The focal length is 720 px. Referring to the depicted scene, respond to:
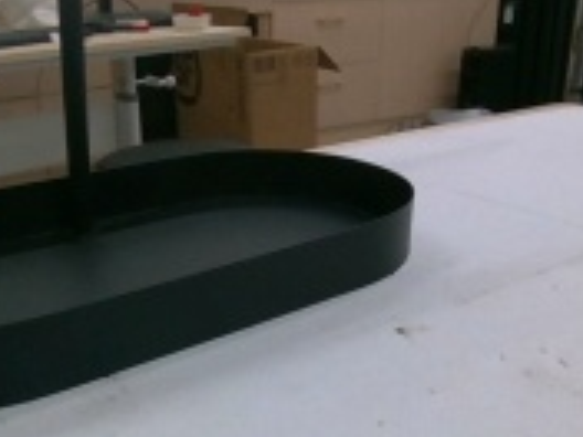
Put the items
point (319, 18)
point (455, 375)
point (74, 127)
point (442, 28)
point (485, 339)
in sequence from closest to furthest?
point (455, 375)
point (485, 339)
point (74, 127)
point (319, 18)
point (442, 28)

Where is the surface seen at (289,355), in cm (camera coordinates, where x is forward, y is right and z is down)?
(26.9, -0.1, 5.2)

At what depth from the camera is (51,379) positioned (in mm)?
238

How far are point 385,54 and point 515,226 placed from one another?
9.270 feet

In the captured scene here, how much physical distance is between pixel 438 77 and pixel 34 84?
1856 mm

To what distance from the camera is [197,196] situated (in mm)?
431

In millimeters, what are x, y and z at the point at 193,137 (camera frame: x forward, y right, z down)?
(2730, -376, -305)

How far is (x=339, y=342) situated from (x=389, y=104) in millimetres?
3026

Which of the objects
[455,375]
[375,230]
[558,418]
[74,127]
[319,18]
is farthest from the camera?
[319,18]

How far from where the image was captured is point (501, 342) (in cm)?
28.1

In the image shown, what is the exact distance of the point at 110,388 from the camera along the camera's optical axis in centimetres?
24.4

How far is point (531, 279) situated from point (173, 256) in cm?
17.1

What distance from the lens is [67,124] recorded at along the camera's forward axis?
1.197ft

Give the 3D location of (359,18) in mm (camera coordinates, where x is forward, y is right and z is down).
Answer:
(3005, 268, -812)

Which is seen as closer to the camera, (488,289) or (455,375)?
(455,375)

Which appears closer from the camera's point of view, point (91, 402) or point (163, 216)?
point (91, 402)

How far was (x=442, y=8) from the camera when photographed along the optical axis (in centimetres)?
323.6

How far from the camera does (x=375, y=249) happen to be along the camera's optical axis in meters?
0.325

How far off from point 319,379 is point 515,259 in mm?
152

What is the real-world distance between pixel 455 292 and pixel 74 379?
0.170m

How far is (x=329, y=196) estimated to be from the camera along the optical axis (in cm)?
43.2

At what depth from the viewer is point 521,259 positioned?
362mm

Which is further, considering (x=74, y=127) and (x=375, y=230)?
(x=74, y=127)
